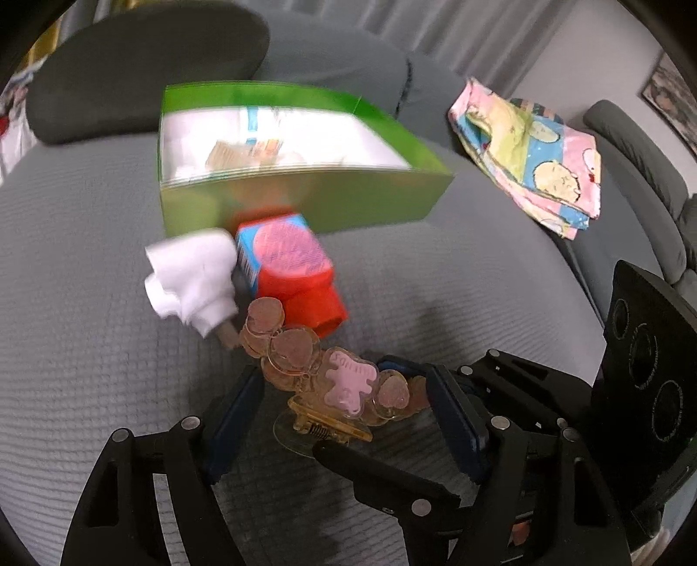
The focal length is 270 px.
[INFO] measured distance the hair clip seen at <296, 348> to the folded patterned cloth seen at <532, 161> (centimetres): 89.9
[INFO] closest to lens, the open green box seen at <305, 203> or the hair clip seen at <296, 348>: hair clip
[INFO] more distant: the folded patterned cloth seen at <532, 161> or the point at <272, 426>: folded patterned cloth seen at <532, 161>
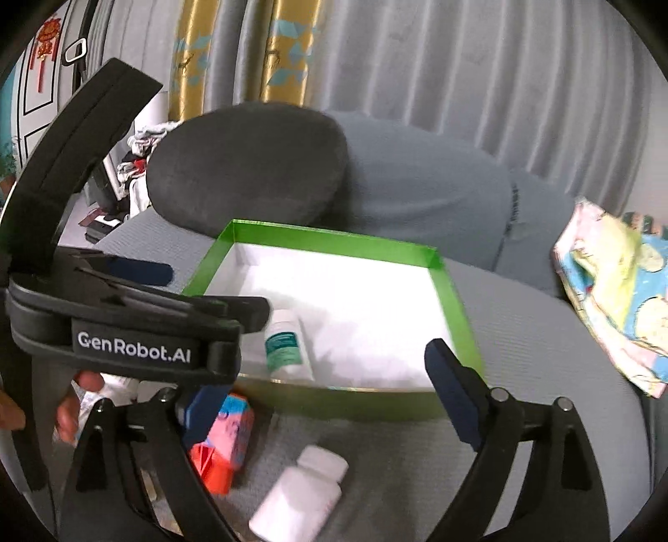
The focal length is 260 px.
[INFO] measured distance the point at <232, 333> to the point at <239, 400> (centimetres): 11.9
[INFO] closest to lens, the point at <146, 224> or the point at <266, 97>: point at <146, 224>
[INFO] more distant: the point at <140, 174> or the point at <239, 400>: point at <140, 174>
